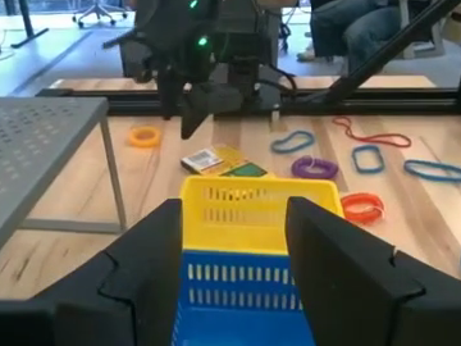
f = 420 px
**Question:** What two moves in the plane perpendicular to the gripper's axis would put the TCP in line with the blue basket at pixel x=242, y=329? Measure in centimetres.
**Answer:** 2.3 cm right / 20.1 cm down

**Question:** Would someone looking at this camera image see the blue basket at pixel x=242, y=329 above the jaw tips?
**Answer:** no

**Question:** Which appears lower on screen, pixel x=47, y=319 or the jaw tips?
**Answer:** pixel x=47, y=319

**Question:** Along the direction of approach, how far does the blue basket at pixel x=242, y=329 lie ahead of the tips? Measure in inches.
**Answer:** 6.6 in

